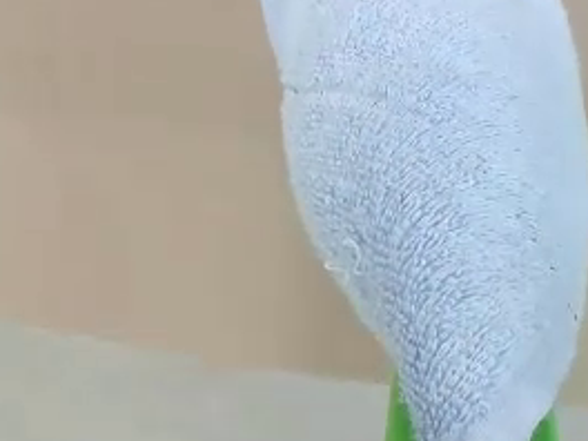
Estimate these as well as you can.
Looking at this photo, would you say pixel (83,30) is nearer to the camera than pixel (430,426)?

Nope

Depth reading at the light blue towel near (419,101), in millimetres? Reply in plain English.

From where the picture was taken, the light blue towel near (419,101) is about 144 millimetres away.

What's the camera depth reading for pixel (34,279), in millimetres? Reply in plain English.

Measured from the camera, pixel (34,279) is 652 millimetres away.

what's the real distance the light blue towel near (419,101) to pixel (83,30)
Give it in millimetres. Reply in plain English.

The segment joining the light blue towel near (419,101) and pixel (83,30) has a length of 488 millimetres.

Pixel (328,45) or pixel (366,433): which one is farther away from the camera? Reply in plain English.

Of pixel (328,45) and pixel (366,433), the camera is farther from pixel (366,433).

